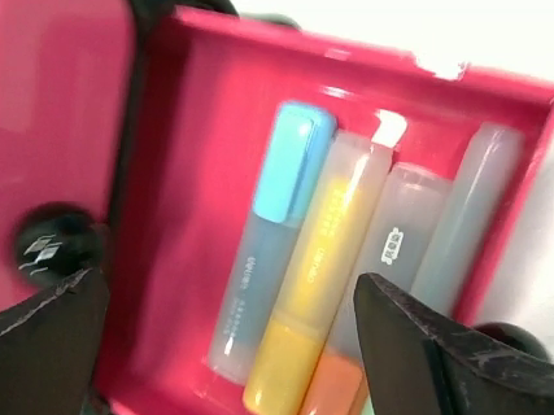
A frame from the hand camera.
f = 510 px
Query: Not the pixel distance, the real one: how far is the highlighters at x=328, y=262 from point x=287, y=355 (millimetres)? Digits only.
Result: 40
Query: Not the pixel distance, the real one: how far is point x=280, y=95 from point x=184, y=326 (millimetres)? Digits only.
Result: 110
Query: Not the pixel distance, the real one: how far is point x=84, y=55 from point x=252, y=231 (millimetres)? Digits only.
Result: 86
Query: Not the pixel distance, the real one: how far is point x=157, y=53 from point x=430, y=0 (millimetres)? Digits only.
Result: 129
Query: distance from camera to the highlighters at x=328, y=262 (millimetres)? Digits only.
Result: 184
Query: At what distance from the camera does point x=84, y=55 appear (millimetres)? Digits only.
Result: 153
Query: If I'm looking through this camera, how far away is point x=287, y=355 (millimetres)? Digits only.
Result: 191
